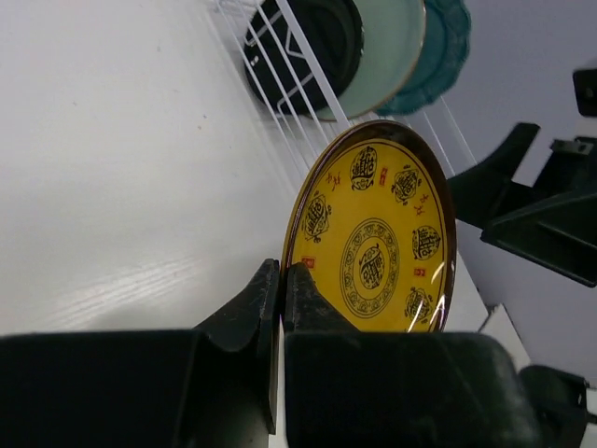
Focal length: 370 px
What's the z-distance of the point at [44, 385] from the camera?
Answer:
3.2cm
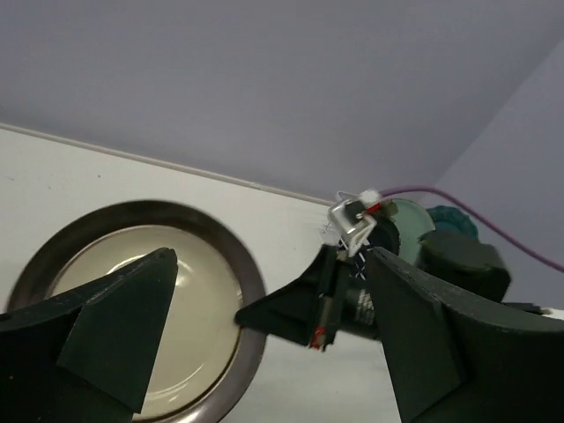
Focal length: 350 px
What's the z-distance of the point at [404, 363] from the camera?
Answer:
10.7cm
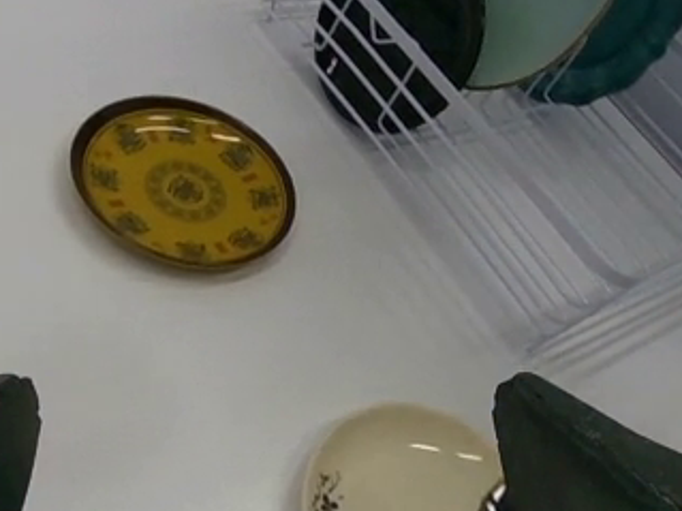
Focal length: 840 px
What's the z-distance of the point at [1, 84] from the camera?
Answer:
55.3cm
